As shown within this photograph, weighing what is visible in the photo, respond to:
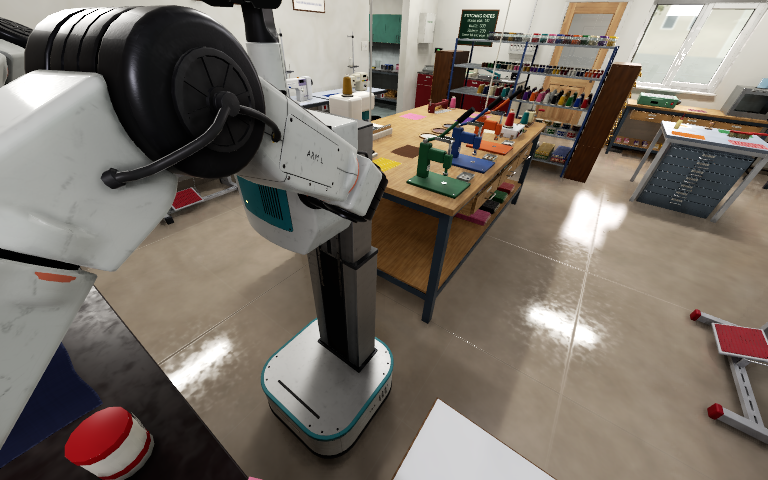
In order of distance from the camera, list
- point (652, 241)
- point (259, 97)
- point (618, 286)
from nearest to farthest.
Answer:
point (259, 97) → point (618, 286) → point (652, 241)

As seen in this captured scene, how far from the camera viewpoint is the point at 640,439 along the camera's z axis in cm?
133.5

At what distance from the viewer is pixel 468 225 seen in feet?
7.61

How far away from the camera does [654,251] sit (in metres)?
2.56

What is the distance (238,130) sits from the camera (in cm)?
21.3

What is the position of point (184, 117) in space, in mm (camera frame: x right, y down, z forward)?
(-120, -74, 172)

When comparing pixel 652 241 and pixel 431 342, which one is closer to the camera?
pixel 431 342

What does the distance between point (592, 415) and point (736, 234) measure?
9.851 feet

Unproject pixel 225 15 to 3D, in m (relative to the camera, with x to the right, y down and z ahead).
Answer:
(-1.594, -2.258, 2.877)

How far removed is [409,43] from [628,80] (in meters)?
3.75

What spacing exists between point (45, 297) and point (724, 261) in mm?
3895

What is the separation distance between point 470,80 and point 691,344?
5162mm

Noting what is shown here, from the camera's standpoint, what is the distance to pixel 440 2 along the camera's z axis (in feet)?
18.47

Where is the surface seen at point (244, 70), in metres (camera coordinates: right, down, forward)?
(-0.102, -0.124, 0.209)

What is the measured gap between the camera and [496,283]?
214.5 cm

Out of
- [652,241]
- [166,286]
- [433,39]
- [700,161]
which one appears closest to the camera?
[166,286]

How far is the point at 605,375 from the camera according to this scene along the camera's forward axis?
1.58 m

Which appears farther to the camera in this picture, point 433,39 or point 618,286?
point 433,39

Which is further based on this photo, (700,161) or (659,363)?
(700,161)

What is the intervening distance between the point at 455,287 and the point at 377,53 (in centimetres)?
681.5

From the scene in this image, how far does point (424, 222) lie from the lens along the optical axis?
2.33 meters

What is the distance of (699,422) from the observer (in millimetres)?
1406

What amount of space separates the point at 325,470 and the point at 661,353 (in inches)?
78.52
